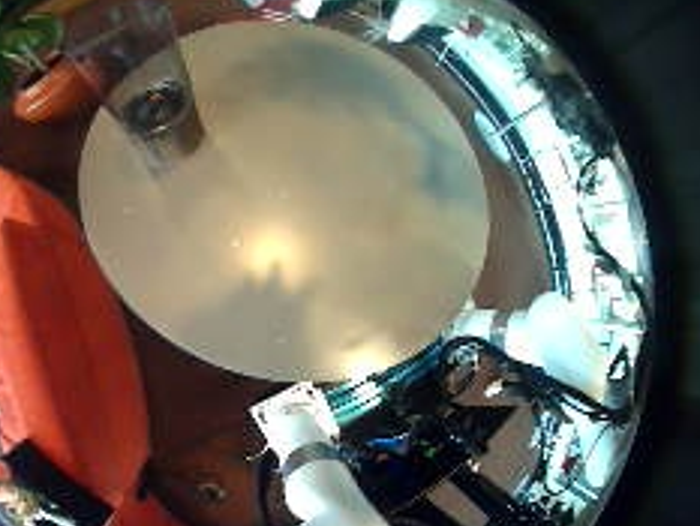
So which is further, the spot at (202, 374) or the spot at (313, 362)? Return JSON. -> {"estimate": "spot at (202, 374)"}
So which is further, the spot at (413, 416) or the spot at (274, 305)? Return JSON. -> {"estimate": "spot at (413, 416)"}
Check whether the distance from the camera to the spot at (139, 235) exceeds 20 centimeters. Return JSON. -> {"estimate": true}
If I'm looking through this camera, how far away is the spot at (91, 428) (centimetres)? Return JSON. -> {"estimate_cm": 22.9}
